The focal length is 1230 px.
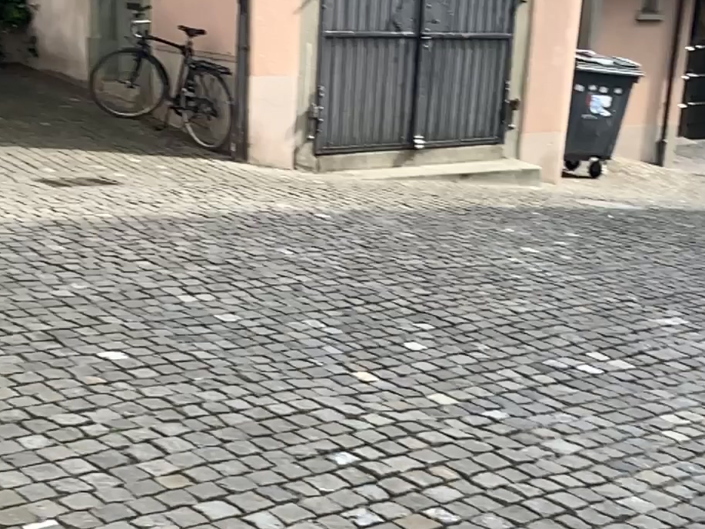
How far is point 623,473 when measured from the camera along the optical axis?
12.9 feet

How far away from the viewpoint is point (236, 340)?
4.98 metres

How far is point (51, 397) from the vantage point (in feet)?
13.3

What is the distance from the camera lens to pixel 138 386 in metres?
4.25

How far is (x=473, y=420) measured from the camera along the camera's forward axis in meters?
4.28

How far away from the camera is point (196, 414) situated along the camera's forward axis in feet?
13.2
